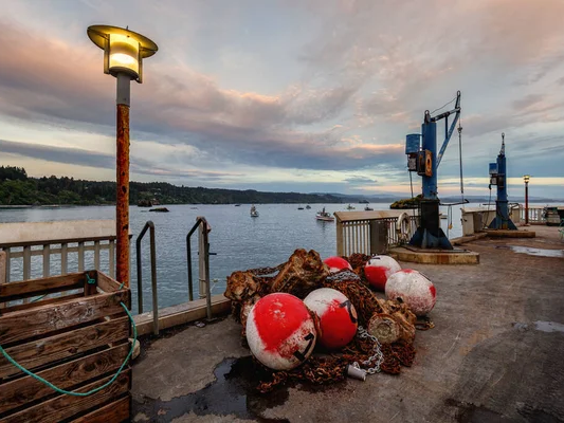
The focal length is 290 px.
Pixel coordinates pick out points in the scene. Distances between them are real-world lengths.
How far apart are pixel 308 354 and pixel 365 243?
5903mm

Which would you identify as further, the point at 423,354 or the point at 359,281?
the point at 359,281

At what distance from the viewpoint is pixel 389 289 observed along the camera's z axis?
420 cm

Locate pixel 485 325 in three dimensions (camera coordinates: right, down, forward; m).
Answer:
(2.74, 1.54, 3.98)

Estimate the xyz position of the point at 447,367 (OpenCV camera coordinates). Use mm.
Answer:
(1652, 1569, 2948)

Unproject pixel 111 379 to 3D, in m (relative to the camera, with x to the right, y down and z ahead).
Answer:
(-1.25, 1.23, 2.11)

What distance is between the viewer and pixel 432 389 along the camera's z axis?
102 inches

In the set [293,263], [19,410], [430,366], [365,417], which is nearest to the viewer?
[19,410]

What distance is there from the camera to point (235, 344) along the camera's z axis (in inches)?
136

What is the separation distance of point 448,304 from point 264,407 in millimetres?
3779

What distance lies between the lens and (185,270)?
2377cm

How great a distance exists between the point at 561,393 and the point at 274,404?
245 cm

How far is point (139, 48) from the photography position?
3.24m

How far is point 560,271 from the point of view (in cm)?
707

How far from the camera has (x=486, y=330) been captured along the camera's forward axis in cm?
381

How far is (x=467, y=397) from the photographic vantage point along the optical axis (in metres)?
2.49

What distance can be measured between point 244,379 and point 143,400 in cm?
88

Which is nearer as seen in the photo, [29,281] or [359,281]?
[29,281]

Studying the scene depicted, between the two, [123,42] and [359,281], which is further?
[359,281]

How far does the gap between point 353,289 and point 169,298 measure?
14.6 m

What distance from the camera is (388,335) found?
327 centimetres

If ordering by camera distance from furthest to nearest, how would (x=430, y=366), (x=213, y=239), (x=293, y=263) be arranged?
(x=213, y=239) → (x=293, y=263) → (x=430, y=366)

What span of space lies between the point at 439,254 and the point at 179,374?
7.35 metres
